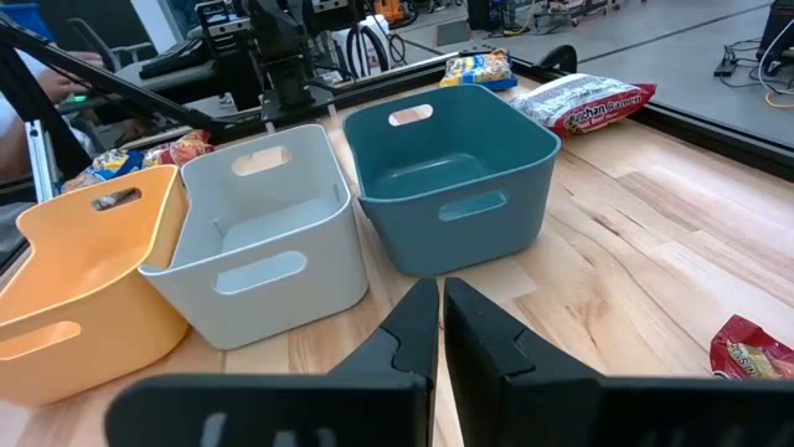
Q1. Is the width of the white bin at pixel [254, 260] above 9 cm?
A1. yep

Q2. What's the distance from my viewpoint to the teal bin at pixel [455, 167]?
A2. 45.0 cm

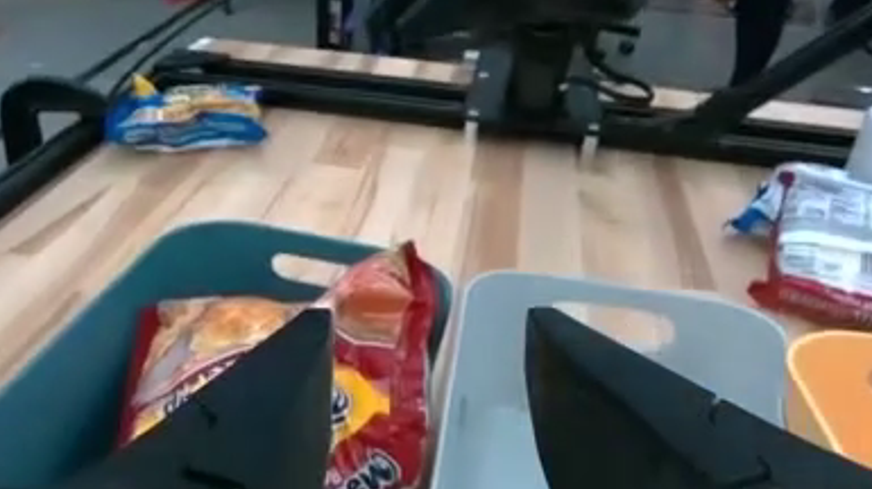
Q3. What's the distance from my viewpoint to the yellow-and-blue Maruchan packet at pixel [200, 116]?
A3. 60.8 cm

